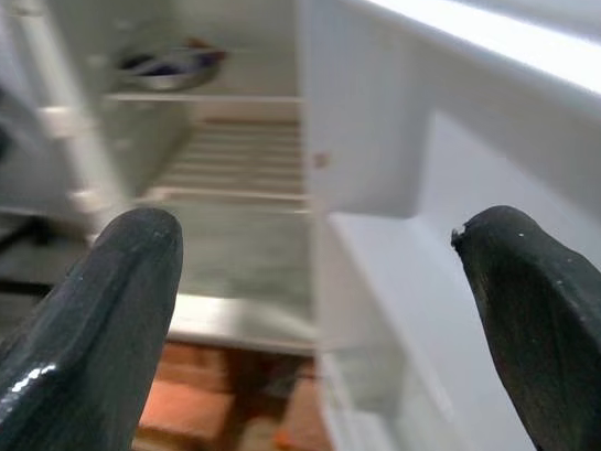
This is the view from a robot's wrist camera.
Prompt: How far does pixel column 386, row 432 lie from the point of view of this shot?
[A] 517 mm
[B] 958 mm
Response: [A] 517 mm

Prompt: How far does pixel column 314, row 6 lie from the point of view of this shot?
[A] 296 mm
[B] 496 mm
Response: [A] 296 mm

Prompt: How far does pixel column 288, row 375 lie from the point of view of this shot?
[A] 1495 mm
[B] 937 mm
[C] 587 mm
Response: [B] 937 mm

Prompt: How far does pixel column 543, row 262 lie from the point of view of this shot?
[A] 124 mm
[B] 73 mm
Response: [B] 73 mm

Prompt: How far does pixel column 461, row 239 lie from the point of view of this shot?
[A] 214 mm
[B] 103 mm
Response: [B] 103 mm

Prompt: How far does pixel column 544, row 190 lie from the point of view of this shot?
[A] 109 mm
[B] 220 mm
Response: [B] 220 mm

